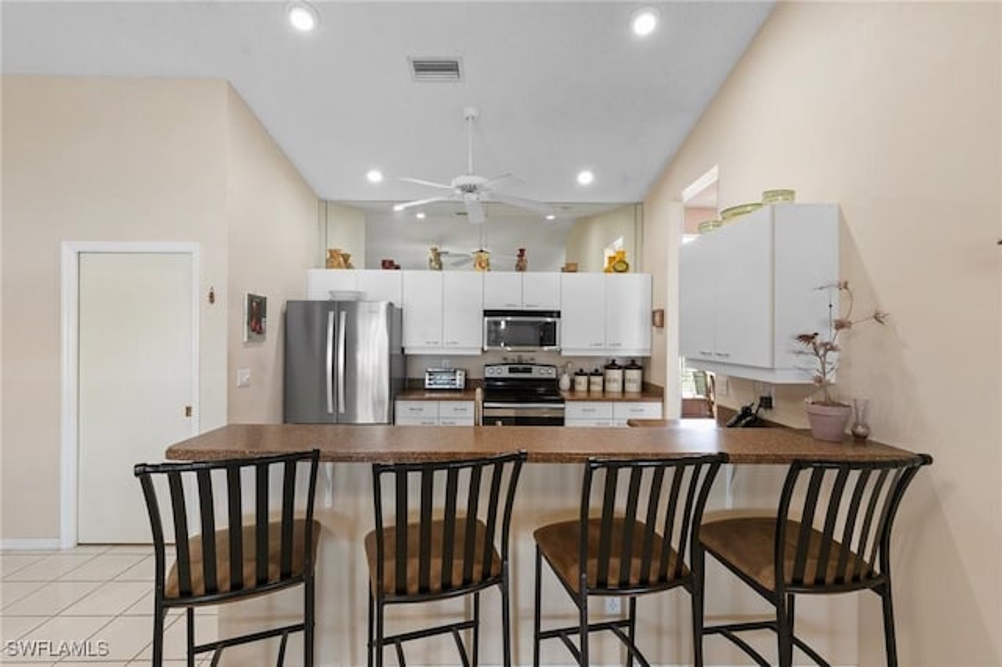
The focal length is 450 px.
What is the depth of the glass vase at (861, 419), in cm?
184.0
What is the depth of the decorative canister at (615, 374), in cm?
458.2
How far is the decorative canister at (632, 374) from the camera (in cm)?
457.8
